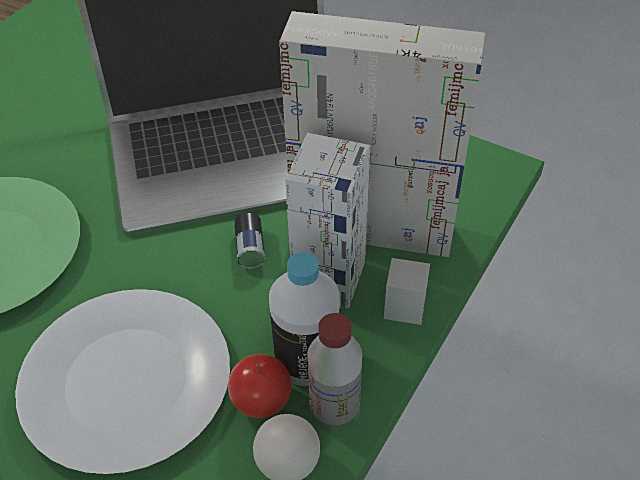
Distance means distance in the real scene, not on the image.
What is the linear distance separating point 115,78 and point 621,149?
1.686 m

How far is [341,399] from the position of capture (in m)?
0.766

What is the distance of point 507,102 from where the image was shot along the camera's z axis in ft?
8.060

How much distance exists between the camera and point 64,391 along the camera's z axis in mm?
845

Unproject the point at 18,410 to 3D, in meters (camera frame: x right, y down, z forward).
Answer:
(-0.309, 0.175, 0.819)

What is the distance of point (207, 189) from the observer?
1.027 m

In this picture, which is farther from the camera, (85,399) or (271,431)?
(85,399)

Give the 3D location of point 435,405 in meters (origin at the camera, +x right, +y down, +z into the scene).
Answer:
(0.257, 0.368, 1.777)

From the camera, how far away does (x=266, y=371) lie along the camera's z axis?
79.4cm

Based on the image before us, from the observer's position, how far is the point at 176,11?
1046mm

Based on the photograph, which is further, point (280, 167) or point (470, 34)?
point (280, 167)

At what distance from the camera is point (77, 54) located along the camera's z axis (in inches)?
48.84

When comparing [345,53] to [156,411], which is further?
[156,411]

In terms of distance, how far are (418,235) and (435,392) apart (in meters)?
0.933

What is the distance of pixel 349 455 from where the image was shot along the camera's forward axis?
798 millimetres

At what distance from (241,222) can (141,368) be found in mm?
213

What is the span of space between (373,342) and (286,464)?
19.7 cm
